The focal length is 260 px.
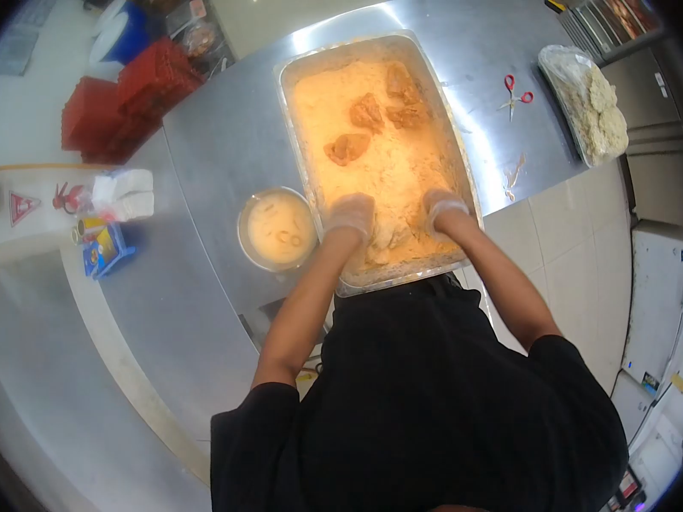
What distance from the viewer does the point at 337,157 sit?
574 millimetres

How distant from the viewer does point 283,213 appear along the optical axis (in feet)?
1.985

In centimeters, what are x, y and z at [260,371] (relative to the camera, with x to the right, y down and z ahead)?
(-11.9, 17.0, 34.7)

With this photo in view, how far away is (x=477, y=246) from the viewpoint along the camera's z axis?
14.98 inches

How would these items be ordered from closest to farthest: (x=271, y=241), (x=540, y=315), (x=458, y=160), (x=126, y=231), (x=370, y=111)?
(x=540, y=315)
(x=458, y=160)
(x=370, y=111)
(x=271, y=241)
(x=126, y=231)

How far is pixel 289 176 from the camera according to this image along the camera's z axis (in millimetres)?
650

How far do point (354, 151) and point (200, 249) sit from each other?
0.510 meters

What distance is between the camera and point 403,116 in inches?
20.77

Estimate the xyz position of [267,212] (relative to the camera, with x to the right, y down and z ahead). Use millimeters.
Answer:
(-177, -105, 607)

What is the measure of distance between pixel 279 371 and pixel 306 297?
120 millimetres

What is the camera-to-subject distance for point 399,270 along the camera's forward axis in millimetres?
543

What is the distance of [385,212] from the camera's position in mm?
554

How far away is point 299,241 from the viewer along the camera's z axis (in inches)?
24.47

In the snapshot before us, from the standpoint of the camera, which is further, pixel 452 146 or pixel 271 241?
pixel 271 241

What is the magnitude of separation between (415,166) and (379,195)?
0.122 m

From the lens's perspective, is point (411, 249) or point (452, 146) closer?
point (452, 146)

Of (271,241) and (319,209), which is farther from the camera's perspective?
(271,241)

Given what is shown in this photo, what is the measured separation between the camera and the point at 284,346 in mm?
367

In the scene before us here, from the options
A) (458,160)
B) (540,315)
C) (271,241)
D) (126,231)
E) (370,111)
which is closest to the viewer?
(540,315)

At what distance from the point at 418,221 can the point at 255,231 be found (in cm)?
38.6

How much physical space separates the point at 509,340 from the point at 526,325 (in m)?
0.043

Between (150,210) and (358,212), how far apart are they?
69.1cm

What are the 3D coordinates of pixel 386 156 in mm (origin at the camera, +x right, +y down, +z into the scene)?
(104, -228, 567)
